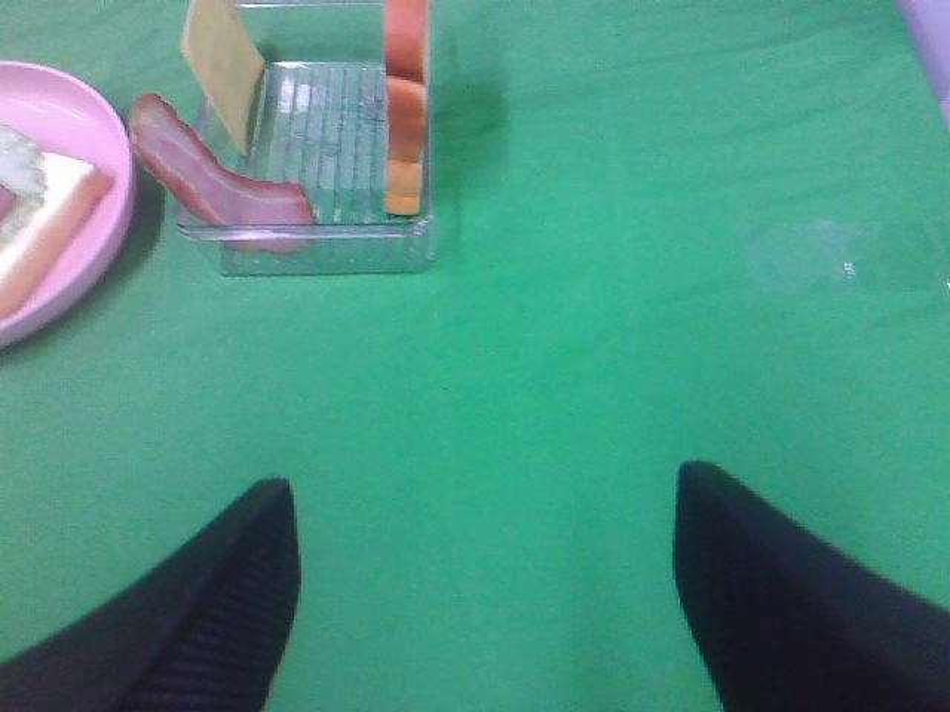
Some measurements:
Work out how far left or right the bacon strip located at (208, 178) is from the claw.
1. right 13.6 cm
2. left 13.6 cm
2.
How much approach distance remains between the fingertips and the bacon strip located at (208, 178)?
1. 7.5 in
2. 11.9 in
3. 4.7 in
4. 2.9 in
2.
